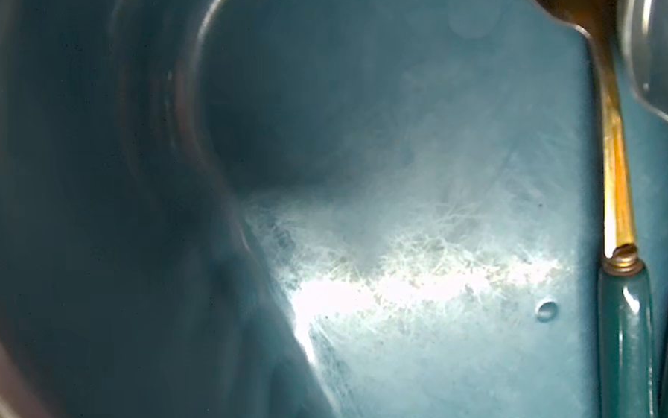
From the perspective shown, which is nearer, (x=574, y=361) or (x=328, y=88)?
(x=328, y=88)

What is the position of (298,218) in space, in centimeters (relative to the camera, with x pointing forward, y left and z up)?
(12.0, 0.9, -0.2)

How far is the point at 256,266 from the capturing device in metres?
0.12

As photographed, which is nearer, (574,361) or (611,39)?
(611,39)

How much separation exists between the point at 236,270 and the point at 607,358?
0.352 feet

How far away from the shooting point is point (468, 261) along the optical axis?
13.0 cm

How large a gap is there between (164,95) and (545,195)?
0.297 ft

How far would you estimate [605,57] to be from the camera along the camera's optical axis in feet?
0.36

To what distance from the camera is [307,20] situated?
0.329 feet

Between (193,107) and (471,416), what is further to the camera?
(471,416)

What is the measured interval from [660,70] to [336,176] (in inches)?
2.61

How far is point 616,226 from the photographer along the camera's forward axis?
0.13m

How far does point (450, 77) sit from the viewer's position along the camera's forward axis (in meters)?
0.11

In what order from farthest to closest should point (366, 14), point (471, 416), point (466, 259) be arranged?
point (471, 416) > point (466, 259) > point (366, 14)

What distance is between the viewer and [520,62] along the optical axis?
10.9 centimetres

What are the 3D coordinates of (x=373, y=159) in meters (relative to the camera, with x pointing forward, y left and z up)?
(0.116, -0.009, 0.010)

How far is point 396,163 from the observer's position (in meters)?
0.12

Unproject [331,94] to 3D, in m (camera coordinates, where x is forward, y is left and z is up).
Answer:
(0.108, 0.001, 0.022)

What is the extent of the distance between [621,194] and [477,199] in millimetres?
35

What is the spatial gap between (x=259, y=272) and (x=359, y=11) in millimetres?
61

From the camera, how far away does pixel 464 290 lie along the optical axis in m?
0.13

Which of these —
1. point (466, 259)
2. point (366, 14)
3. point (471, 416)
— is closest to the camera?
point (366, 14)

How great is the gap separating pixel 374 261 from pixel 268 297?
0.03 m
